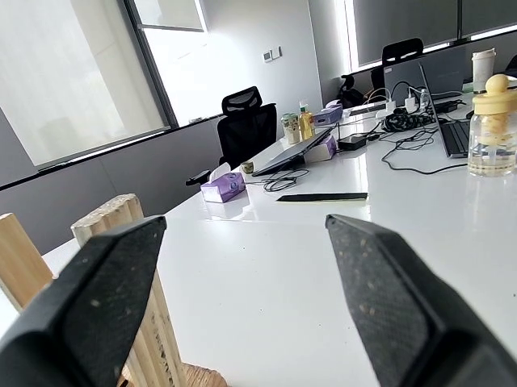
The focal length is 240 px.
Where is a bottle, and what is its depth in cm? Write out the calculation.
Position in the image: (494, 121)
Edges: (492, 76), (492, 175)
Span in the image = 175 - 76 = 99 px
Real span ≈ 18.5 cm
Distance from the camera = focal length × real span / span in the image = 240 × 18.5 / 99 = 44.8 cm
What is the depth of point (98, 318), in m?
0.062
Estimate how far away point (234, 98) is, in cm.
175.1
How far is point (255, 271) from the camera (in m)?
0.421
